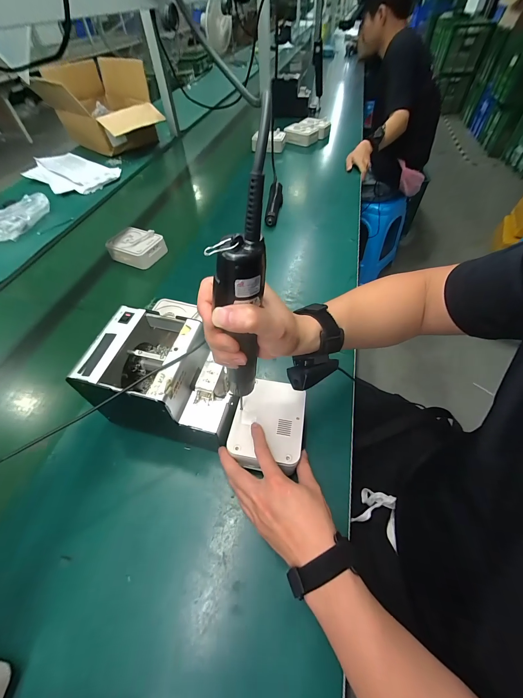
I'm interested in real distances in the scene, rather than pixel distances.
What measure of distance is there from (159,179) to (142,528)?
3.880 feet

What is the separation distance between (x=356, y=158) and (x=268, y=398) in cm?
101.6

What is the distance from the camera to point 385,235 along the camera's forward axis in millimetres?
1519

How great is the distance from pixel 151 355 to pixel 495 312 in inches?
15.42

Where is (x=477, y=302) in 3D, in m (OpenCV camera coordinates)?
(0.235, -0.051, 0.298)

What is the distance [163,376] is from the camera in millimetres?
324

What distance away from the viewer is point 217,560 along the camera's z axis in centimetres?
34.1

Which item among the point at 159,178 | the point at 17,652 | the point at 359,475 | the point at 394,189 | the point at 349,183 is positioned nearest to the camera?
the point at 17,652

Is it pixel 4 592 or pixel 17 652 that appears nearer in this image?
pixel 17 652

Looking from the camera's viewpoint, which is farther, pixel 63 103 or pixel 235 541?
pixel 63 103

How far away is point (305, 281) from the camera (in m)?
0.65

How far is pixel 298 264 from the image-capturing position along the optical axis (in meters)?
0.68

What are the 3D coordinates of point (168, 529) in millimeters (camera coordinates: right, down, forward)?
(-123, 239, 363)

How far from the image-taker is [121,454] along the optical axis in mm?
412

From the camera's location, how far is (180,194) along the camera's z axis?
960mm

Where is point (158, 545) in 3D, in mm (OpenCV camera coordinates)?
(-132, 252, 353)

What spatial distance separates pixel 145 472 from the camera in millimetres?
398

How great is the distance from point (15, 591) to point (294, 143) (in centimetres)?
144.9

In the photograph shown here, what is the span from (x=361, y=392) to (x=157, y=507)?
44.6 cm

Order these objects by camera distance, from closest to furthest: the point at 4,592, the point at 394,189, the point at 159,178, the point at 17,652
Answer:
the point at 17,652 < the point at 4,592 < the point at 159,178 < the point at 394,189

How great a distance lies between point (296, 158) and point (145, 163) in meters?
0.60

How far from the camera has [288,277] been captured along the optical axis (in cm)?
65.2
